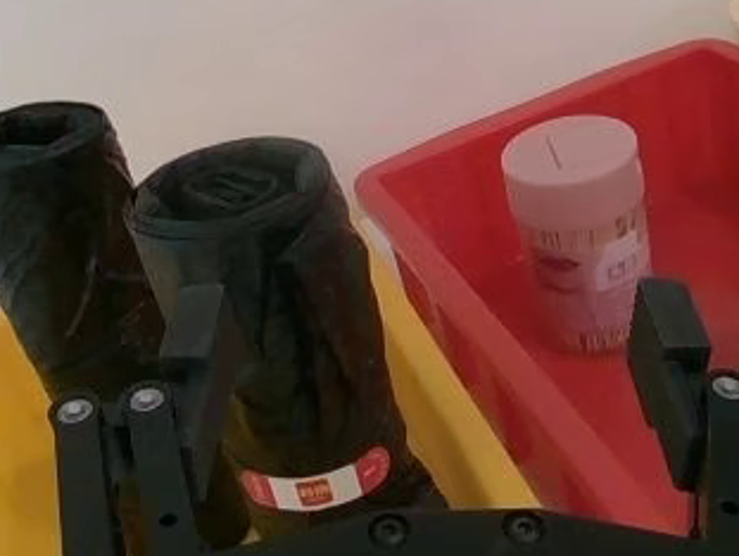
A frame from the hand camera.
[request] From this vantage point, how far off is the point at (x=485, y=191)? Answer in a sentence.
[reply] Seen from the camera, the point at (x=485, y=191) lies at a depth of 427 millimetres.
[request] Which of the point at (x=381, y=77) and the garbage bag at (x=269, y=305) is at the front, depth-wise? Answer in a sentence.
[reply] Between the point at (x=381, y=77) and the garbage bag at (x=269, y=305), the lens is nearest to the garbage bag at (x=269, y=305).
